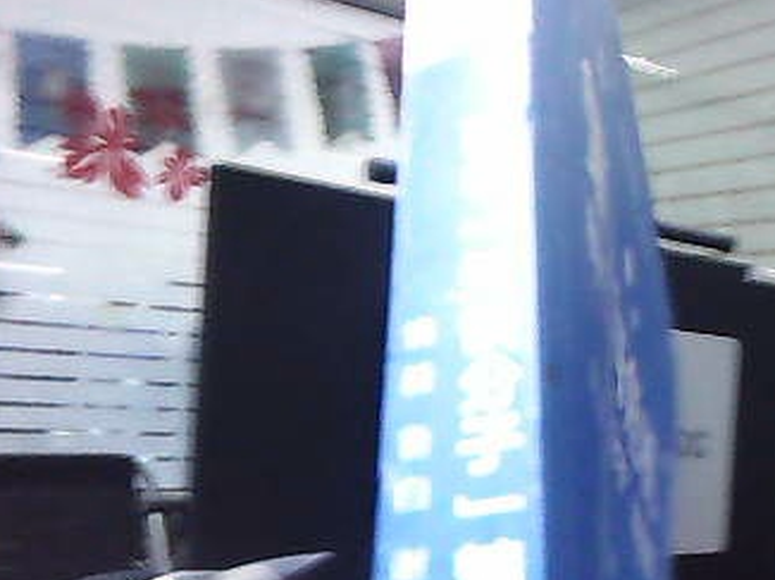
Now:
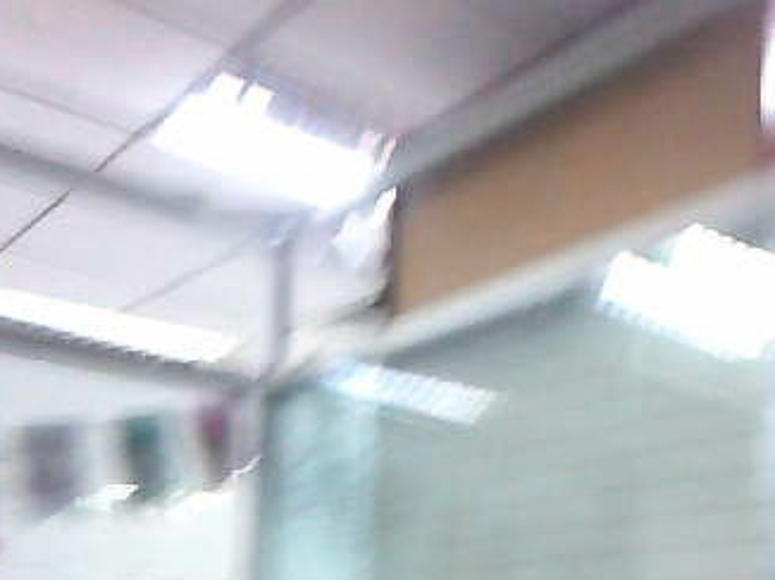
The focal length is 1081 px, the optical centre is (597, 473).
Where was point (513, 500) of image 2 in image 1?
[701, 155]
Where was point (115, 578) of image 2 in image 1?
hidden
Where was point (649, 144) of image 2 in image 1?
out of view
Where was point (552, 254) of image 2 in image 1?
out of view
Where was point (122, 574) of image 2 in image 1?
hidden
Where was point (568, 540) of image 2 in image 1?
[755, 199]
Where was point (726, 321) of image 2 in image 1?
out of view
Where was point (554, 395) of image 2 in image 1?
[755, 38]
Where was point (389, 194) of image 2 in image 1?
out of view
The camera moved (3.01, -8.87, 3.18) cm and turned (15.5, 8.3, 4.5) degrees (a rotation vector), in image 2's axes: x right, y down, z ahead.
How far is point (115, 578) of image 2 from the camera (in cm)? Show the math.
Match in image 1: hidden, so can't triangulate
Estimated depth ≈ 257.6 cm
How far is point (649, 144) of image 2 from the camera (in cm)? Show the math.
Match in image 1: out of view, so can't triangulate
Estimated depth ≈ 217.5 cm
